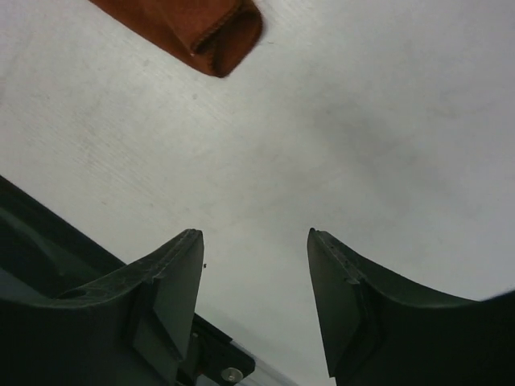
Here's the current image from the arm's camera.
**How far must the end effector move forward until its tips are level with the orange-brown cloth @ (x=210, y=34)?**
172 millimeters

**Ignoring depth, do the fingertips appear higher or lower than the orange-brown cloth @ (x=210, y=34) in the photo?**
lower

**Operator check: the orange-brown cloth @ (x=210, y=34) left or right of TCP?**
left

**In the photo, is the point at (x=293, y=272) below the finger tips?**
yes

